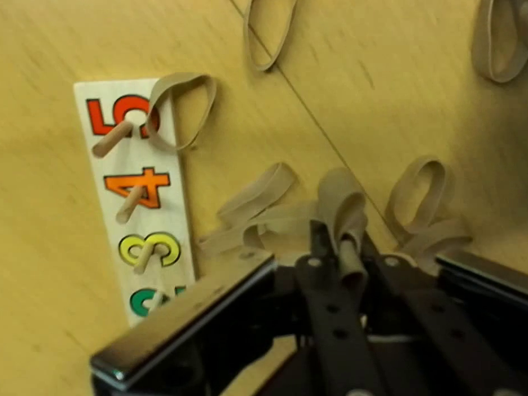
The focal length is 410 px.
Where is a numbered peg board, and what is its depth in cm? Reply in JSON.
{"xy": [113, 102], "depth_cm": 23.6}
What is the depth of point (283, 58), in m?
0.237
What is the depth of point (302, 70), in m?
0.240
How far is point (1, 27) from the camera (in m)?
0.229
